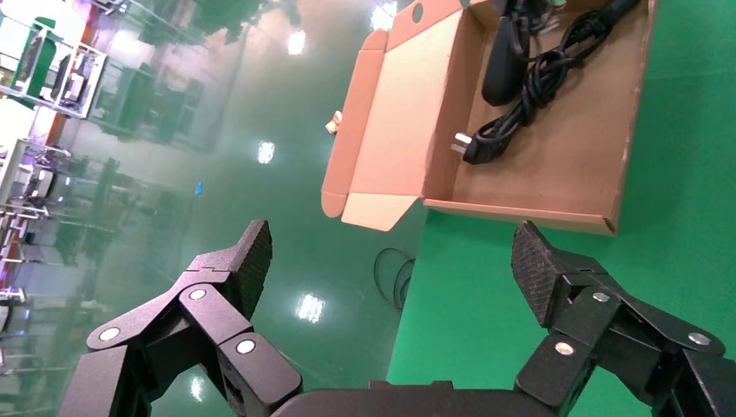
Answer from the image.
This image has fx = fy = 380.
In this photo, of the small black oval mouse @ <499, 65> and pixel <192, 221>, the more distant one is pixel <192, 221>.
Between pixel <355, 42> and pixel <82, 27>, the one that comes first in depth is pixel <355, 42>.
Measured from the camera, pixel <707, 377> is 80 mm away.
